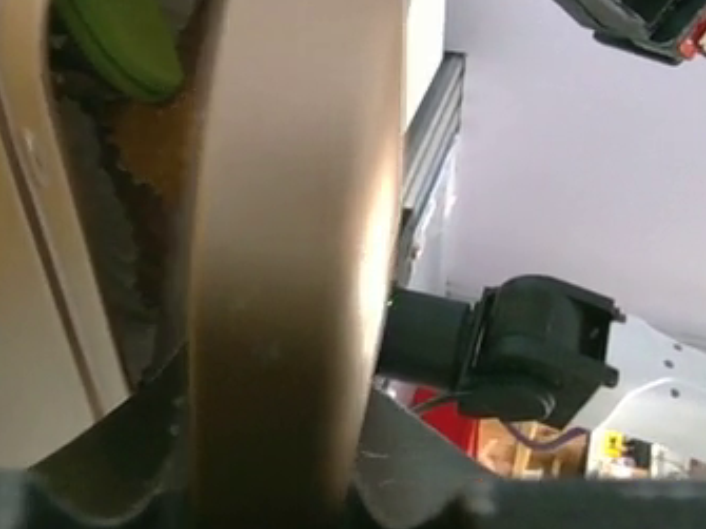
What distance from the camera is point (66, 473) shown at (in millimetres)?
76

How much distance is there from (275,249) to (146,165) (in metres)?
0.131

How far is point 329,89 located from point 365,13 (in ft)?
0.035

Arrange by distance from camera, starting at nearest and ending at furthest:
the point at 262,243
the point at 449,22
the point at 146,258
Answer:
the point at 262,243 → the point at 146,258 → the point at 449,22

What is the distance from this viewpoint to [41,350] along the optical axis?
5.37 inches

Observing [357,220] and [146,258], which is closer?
[357,220]

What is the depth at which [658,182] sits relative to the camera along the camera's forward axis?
31.59 inches

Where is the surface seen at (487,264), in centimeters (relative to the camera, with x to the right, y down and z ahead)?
(14.7, -0.1, 92.9)

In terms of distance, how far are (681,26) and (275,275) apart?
253mm

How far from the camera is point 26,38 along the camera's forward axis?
0.100m

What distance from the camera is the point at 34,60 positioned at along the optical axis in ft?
0.332

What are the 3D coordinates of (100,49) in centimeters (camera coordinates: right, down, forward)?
(-5.3, -4.5, 16.8)

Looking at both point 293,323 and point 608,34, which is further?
point 608,34

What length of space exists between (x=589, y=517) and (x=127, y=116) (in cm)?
16.9

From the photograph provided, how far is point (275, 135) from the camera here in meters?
0.070

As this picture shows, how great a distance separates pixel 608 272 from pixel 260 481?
2.833 ft

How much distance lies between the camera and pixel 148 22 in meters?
0.188

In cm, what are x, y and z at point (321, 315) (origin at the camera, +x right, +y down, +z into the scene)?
(-0.3, 0.4, 7.1)

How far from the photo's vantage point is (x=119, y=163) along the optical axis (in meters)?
0.186

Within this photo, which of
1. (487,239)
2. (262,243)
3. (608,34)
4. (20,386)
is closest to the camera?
(262,243)

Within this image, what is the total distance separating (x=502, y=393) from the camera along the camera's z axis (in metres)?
0.515

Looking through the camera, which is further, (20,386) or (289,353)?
(20,386)

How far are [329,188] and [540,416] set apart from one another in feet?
1.546
